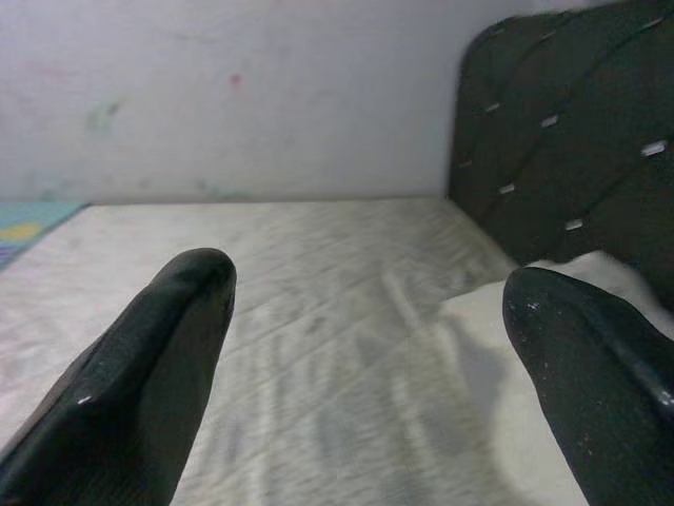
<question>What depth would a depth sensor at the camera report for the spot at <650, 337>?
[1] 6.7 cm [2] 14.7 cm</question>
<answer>1</answer>
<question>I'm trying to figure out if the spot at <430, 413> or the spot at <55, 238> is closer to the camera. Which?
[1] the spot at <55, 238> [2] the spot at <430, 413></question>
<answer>2</answer>
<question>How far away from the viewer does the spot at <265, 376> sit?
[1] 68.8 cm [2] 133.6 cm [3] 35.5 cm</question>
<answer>1</answer>
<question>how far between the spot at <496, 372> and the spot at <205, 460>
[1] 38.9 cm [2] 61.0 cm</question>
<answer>1</answer>
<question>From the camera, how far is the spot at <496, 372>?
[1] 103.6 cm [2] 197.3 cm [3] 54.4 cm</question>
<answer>3</answer>
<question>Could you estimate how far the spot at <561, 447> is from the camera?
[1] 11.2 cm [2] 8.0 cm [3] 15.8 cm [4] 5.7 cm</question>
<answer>2</answer>
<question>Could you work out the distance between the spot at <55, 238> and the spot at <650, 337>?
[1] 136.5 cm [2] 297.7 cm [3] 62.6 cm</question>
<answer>1</answer>
